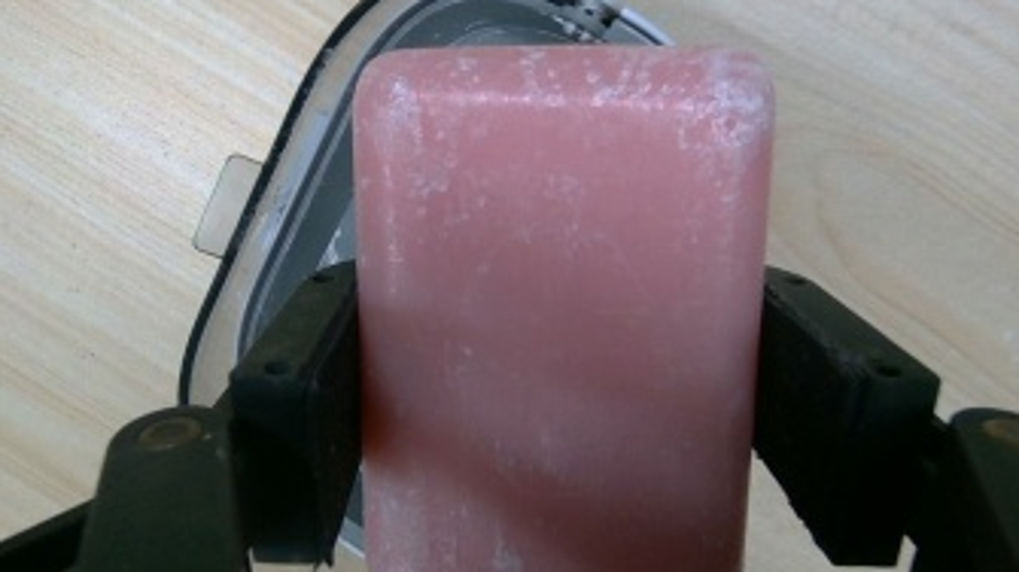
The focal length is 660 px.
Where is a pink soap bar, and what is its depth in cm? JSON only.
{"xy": [561, 165], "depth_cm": 7.6}
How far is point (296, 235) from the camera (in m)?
0.154
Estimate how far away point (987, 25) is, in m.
0.159
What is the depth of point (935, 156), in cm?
16.6
